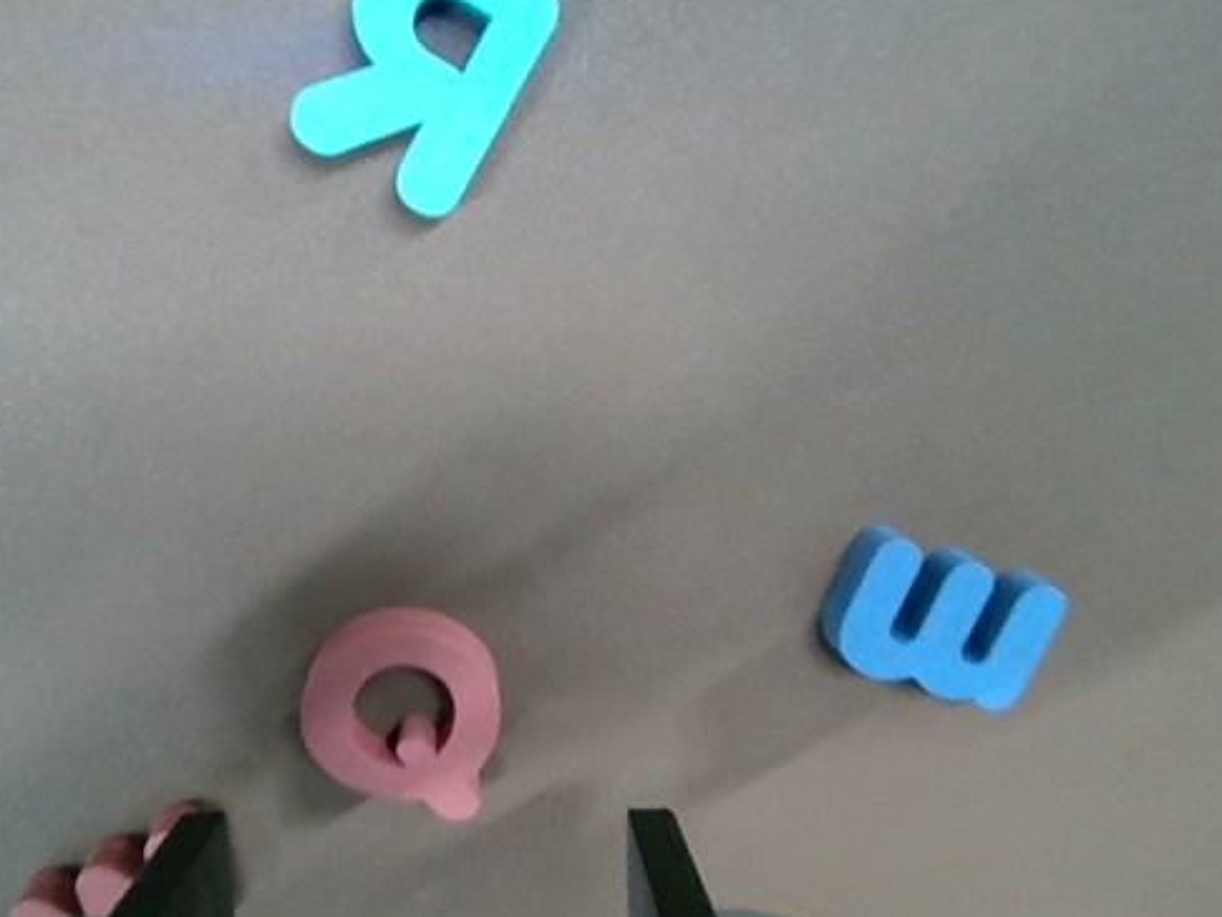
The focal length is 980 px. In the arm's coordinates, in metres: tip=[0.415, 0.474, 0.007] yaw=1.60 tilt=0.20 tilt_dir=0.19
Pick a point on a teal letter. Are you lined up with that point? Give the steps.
Teal letter: at (429, 59)
Spot straight below the gripper: (428, 807)
Offset right in the image ≈ 0.004 m
Offset up in the image ≈ 0.122 m
Image right, in the arm's axes = (cos(yaw), sin(yaw)) = (cos(1.60), sin(1.60)) = (-0.029, 1.000)
Image up, in the arm's axes = (-sin(yaw), cos(yaw)) = (-1.000, -0.029)
Move = offset right * image right + offset up * image up = 0.004 * (-0.029, 1.000) + 0.122 * (-1.000, -0.029) = (-0.122, 0.000) m
Goal = tip + move = (0.415, 0.474) + (-0.122, 0.000) = (0.293, 0.474) m
Length of the move = sqrt((-0.122)^2 + 0.000^2) = 0.122 m
Lined up (within 0.02 m)? 0.122 >= 0.02, so no
